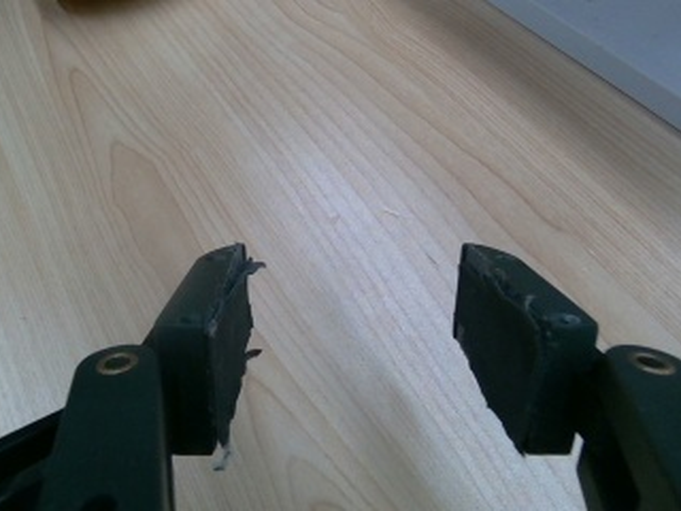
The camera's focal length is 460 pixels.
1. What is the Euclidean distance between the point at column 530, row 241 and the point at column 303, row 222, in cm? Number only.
8.8
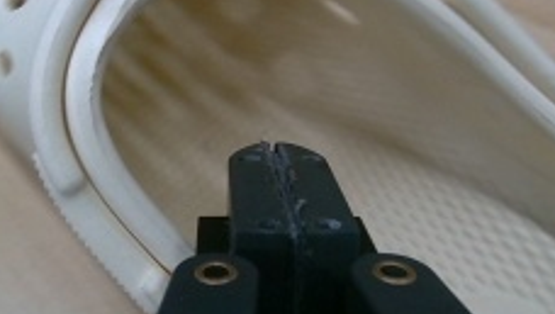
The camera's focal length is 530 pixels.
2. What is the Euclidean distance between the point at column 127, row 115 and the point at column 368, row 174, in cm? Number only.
9.0
